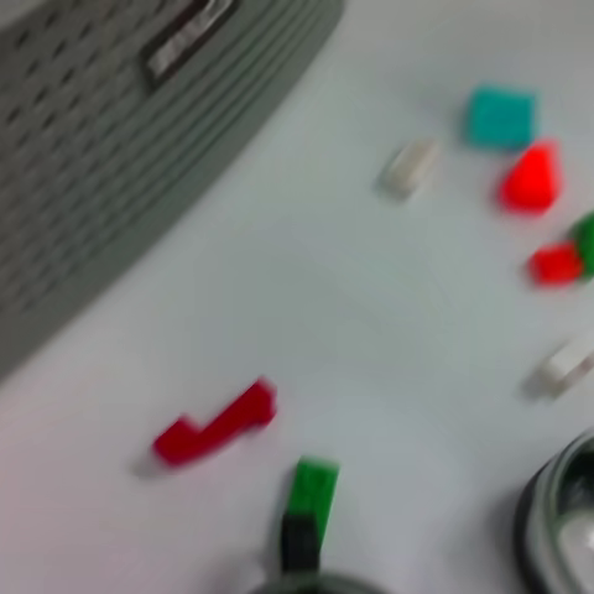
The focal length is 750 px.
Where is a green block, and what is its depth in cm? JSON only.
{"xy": [313, 486], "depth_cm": 28.3}
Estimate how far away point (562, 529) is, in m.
0.28
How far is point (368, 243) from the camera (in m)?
0.35
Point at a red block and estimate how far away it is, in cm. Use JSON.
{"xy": [217, 423], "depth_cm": 28.3}
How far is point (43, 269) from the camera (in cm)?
26.5
